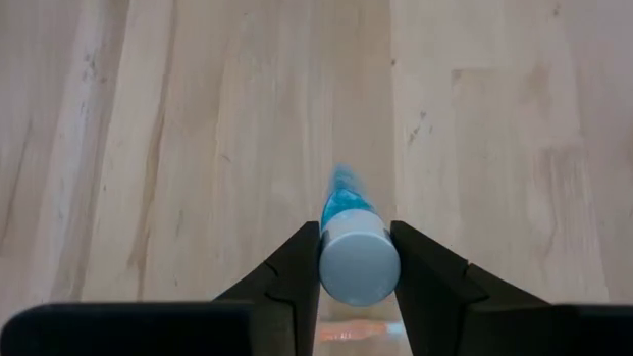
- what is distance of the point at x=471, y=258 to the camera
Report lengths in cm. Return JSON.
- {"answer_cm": 23}
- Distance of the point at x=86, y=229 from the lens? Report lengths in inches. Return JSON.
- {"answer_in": 10}
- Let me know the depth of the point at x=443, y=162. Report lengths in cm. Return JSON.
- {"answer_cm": 24}
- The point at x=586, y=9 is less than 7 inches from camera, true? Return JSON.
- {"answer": false}
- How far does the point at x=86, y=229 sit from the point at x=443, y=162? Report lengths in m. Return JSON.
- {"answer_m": 0.28}
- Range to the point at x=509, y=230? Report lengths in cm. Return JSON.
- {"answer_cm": 23}
